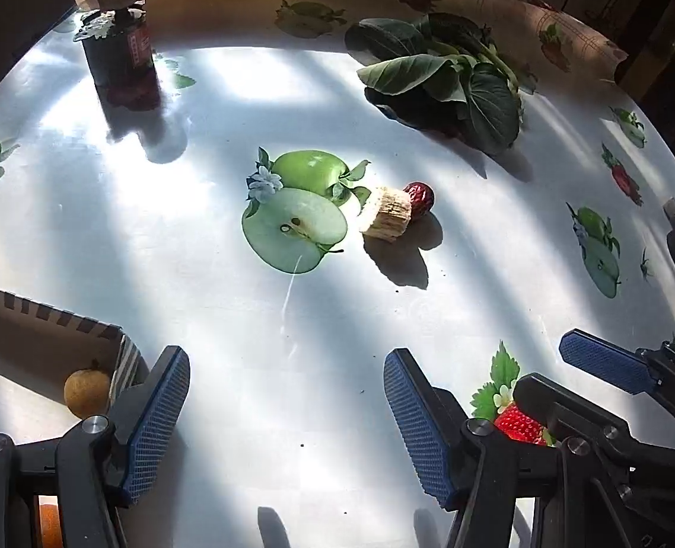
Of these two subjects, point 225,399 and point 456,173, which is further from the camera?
point 456,173

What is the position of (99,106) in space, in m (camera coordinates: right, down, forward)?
(-0.183, -0.134, 0.221)

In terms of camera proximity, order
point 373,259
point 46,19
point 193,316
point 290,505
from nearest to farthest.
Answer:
1. point 290,505
2. point 193,316
3. point 373,259
4. point 46,19

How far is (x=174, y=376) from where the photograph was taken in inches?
3.81

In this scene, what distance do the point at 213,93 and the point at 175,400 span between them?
237 millimetres

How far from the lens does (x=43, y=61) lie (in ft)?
0.712

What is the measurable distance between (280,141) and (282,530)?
0.233m

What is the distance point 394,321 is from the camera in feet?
0.650

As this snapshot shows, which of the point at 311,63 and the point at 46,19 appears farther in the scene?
the point at 46,19

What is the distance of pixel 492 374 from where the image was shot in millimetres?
197

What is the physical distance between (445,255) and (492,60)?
0.270m

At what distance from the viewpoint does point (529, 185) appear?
0.277 meters

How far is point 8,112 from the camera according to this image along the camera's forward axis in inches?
7.34

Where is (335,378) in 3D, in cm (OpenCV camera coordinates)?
(0.0, 5.2, 17.8)

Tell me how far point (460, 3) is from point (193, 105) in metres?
0.409

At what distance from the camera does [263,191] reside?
0.216m

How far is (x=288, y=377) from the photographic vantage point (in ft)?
0.569

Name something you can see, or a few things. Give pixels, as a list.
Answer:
- orange (51,536)
